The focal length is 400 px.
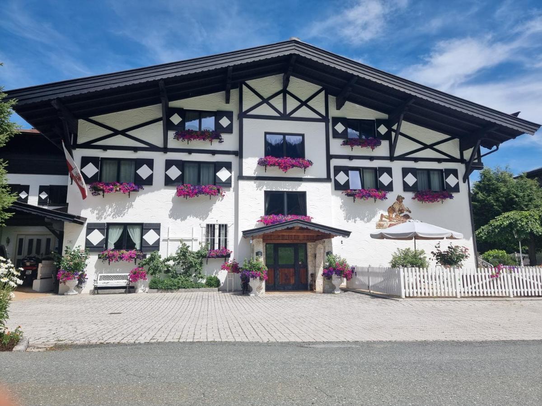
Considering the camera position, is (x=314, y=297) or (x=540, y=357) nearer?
(x=540, y=357)

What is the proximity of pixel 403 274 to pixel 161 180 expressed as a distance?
9.38 meters

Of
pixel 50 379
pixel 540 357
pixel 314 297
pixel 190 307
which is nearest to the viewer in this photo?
pixel 50 379

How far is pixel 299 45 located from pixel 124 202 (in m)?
8.81

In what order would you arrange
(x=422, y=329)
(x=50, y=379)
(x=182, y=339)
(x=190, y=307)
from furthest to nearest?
(x=190, y=307)
(x=422, y=329)
(x=182, y=339)
(x=50, y=379)

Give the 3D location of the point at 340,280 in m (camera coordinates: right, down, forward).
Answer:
(2.53, 2.81, 14.38)

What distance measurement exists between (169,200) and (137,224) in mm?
1507

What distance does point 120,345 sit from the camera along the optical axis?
571 centimetres

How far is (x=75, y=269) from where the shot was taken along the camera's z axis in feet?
45.5

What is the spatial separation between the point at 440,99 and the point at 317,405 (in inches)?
573

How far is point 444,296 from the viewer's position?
12.0m

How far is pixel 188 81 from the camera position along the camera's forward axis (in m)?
14.9

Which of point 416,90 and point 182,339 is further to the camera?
point 416,90

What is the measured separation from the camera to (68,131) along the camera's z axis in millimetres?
14312

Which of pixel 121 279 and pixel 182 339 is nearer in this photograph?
pixel 182 339

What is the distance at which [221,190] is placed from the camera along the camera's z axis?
15.5 metres

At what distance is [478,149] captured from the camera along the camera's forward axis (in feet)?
56.7

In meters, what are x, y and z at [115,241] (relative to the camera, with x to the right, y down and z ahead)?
(-5.81, 1.44, 14.80)

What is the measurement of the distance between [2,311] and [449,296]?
11.3 metres

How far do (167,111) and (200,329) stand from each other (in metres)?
10.7

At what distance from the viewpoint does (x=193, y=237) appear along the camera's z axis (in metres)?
15.1

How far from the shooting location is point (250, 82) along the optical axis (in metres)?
16.4

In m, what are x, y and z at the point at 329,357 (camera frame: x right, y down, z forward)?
(0.73, 1.94, 4.96)
